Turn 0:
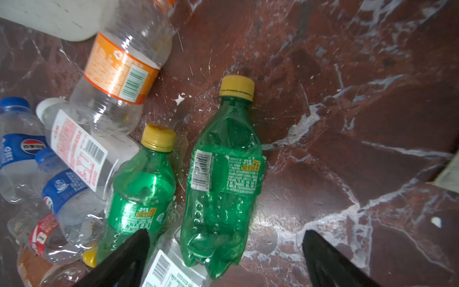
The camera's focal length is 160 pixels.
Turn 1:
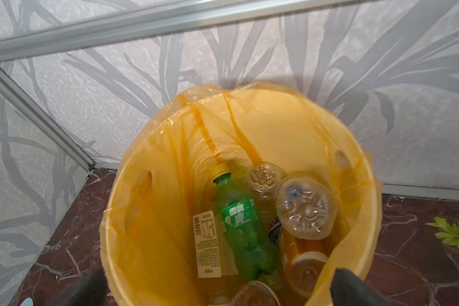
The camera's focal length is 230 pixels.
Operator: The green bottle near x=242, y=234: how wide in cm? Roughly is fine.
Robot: 6 centimeters
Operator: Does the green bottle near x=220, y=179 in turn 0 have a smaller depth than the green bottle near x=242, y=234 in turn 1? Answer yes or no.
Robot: yes
